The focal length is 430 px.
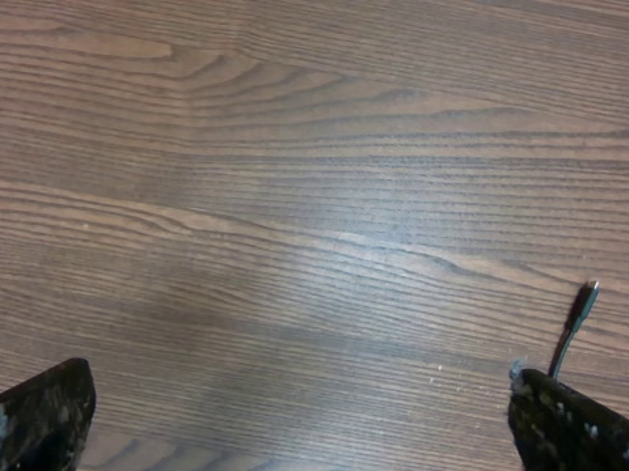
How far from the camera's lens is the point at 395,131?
1.062 feet

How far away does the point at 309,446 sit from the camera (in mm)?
296

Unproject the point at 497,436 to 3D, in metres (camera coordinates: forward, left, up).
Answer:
(0.304, -0.131, -0.144)

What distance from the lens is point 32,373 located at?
0.290 m

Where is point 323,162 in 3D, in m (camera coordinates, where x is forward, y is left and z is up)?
(0.318, -0.006, 0.054)

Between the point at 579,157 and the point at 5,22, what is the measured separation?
450mm

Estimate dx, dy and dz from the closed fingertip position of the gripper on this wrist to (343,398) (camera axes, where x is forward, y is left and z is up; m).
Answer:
(0.206, -0.023, -0.081)

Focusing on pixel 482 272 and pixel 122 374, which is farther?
pixel 482 272

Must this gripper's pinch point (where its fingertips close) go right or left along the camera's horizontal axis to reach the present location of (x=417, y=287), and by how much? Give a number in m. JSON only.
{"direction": "right", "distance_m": 0.077}

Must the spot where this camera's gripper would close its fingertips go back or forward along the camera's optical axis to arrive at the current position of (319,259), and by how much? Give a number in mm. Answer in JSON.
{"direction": "forward", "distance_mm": 215}

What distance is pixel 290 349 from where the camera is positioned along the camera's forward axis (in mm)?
302

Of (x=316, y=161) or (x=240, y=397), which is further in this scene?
(x=316, y=161)

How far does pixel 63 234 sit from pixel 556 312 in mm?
364

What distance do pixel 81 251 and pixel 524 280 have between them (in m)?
0.324

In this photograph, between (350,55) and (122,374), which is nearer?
(122,374)

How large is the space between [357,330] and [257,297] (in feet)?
0.246

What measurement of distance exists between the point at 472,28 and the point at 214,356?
12.58 inches

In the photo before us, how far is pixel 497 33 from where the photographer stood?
33.8cm

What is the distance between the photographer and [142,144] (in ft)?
1.020

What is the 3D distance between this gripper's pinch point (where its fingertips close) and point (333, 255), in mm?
217

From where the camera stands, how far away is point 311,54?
1.071 ft

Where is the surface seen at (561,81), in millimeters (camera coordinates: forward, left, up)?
(336, -195, 122)

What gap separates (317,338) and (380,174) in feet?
0.422

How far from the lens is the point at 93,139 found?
0.309 metres

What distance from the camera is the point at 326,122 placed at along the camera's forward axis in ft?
1.054
